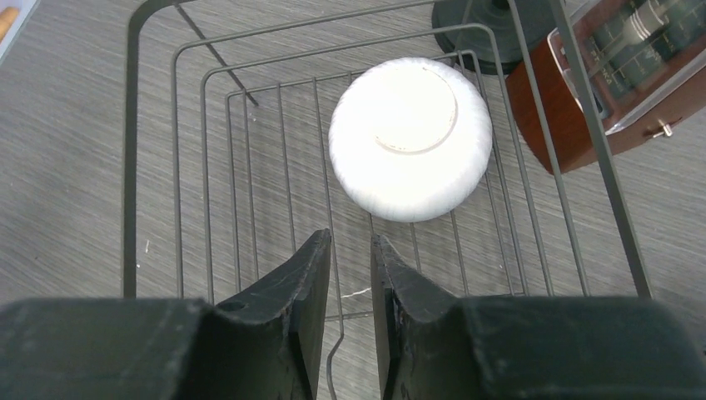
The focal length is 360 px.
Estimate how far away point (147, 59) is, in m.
0.349
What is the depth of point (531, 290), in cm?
27.1
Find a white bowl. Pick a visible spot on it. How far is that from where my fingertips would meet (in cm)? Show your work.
Where the fingertips would meet: pixel (347, 242), depth ≈ 14.9 cm
White bowl: pixel (410, 132), depth ≈ 21.7 cm
Forward = object depth - fingertip depth = 21.7 - 14.9 = 6.8 cm
Right of the fingertips ≈ 3.7 cm
Down from the fingertips ≈ -5.8 cm
Straight-line distance = √(forward² + right² + down²) = √(6.8² + 3.7² + (-5.8)²) = 9.7 cm
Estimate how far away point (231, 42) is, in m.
0.342
